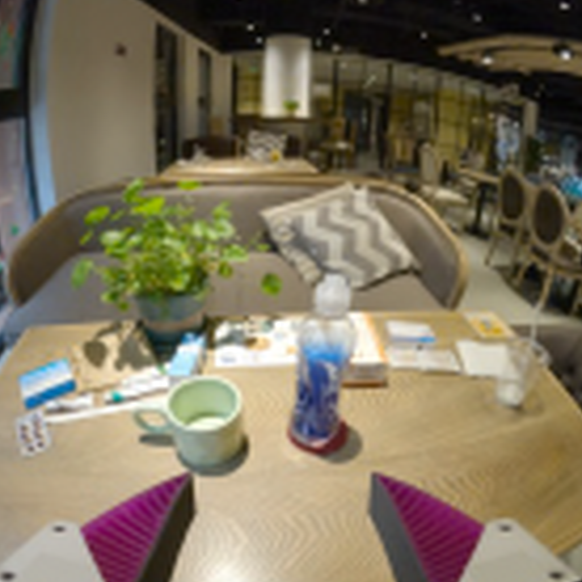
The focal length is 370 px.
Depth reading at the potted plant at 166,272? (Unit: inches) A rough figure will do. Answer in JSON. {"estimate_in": 23}
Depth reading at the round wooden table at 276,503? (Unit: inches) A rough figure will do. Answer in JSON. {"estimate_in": 16}
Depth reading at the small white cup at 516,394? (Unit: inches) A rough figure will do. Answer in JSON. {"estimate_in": 22}
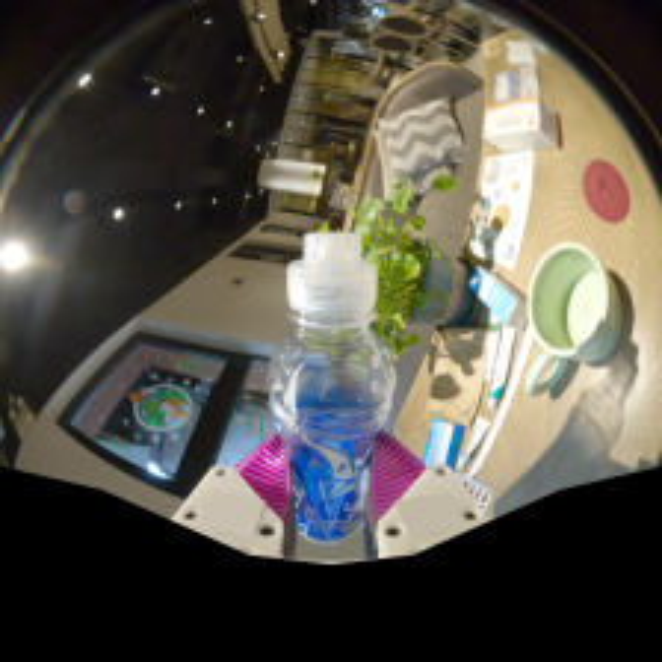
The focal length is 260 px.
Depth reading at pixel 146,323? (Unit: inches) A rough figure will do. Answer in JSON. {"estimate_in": 67}
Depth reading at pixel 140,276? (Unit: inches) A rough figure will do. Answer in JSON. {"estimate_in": 88}
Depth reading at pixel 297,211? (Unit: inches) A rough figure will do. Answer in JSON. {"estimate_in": 230}
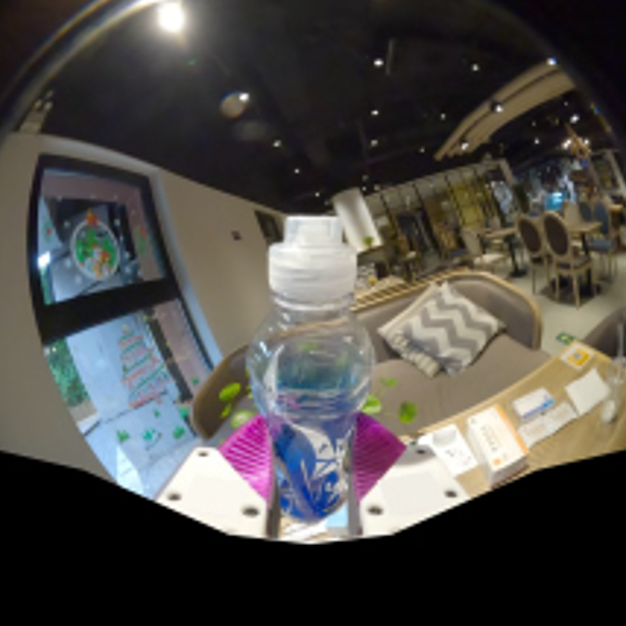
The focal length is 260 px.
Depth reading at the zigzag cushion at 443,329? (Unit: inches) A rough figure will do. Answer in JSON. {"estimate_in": 43}
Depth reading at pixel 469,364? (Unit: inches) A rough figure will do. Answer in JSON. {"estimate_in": 39}
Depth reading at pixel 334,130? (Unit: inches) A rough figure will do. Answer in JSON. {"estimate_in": 117}
